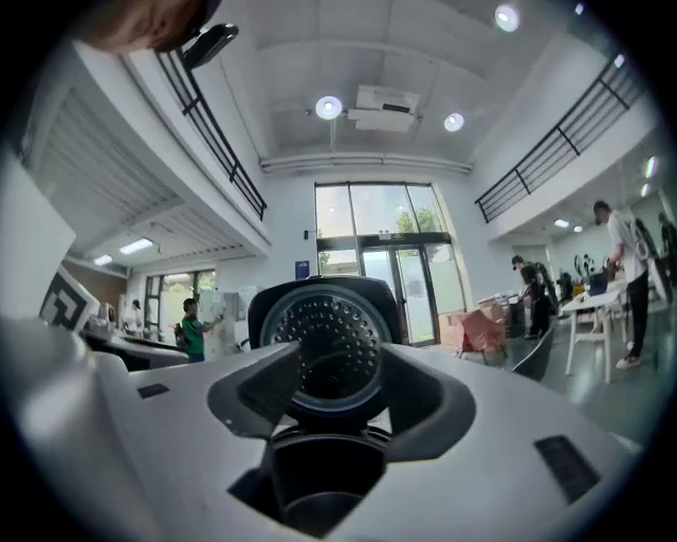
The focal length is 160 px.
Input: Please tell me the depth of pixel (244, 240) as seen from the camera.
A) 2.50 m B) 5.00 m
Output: A
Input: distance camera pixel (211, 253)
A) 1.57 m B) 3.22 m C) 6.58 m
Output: B
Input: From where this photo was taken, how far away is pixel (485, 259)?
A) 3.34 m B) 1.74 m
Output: A
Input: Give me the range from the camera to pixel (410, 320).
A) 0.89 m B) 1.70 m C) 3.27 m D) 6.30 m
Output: C
